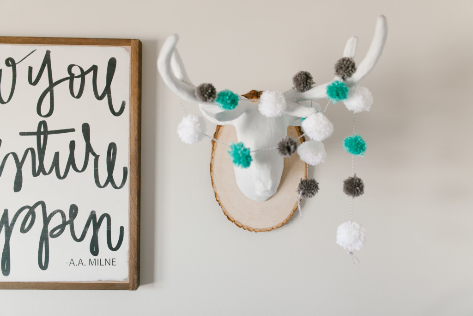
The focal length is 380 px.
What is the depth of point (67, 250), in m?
0.932
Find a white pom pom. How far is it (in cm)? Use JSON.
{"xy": [191, 129], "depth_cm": 71.9}
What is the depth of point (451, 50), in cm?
95.8
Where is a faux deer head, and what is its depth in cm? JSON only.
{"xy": [259, 123], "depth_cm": 79.5}
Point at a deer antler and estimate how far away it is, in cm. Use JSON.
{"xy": [186, 87], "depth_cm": 70.4}
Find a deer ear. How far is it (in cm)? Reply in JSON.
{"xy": [221, 114], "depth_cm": 74.5}
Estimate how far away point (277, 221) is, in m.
0.929
